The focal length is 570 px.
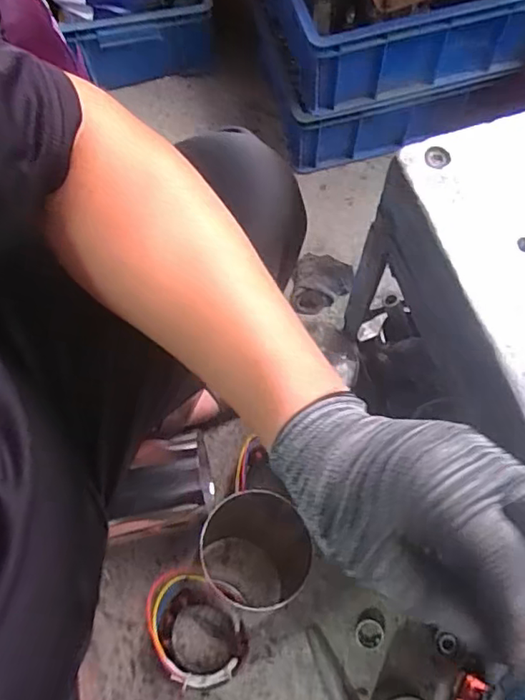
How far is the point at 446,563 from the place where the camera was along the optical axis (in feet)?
0.795

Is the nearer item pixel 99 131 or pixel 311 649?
pixel 99 131

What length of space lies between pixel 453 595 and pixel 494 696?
0.081 m

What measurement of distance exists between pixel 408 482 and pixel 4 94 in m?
0.278

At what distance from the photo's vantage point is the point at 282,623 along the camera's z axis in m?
0.764

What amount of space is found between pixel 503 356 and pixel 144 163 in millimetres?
280

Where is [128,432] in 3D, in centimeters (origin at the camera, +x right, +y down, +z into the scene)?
(-10.4, 6.2, 46.4)

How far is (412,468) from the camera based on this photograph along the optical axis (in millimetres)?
249

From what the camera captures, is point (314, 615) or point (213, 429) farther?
point (213, 429)

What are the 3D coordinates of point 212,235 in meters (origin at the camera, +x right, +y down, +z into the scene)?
(-0.029, -0.070, 0.338)

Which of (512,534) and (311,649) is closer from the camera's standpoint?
(512,534)

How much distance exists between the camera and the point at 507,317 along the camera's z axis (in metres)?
0.407

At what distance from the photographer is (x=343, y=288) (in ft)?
2.869

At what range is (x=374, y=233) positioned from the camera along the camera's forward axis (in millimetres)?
574

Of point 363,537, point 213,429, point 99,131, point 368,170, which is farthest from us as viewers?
point 368,170

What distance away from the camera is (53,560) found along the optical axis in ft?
1.246

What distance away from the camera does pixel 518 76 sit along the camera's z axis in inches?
33.31

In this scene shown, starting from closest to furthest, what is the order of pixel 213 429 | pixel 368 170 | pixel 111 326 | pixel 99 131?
pixel 99 131
pixel 111 326
pixel 213 429
pixel 368 170

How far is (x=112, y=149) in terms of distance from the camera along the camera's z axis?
1.104ft

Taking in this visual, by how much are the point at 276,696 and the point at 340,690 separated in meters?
0.080

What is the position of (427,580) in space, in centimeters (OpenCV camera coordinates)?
(7.2, 9.8, 25.3)

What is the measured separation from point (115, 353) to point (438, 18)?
2.057 feet

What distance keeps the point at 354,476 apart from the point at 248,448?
0.541 m
